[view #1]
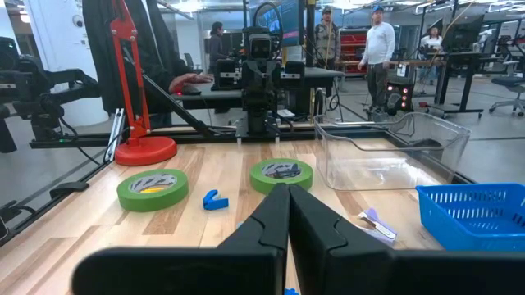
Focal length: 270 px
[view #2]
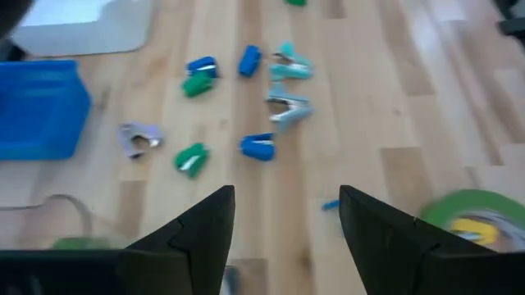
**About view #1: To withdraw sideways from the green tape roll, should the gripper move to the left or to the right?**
right

